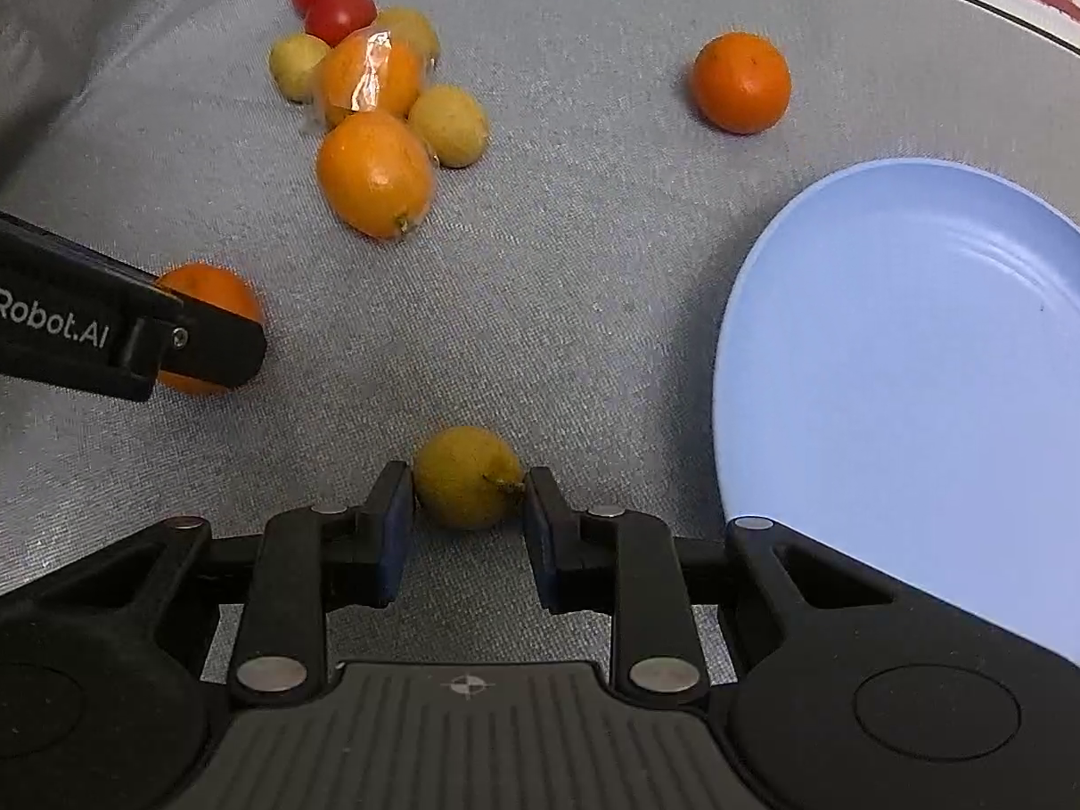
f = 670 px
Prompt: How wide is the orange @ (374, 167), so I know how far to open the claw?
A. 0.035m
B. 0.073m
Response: A.

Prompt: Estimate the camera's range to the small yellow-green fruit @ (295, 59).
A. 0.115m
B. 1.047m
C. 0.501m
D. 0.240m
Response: D.

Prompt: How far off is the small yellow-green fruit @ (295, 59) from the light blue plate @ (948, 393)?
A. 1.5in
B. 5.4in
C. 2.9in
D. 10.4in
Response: D.

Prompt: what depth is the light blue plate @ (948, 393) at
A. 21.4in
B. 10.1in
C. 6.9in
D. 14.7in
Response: C.

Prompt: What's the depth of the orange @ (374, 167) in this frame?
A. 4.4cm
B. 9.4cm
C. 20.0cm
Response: C.

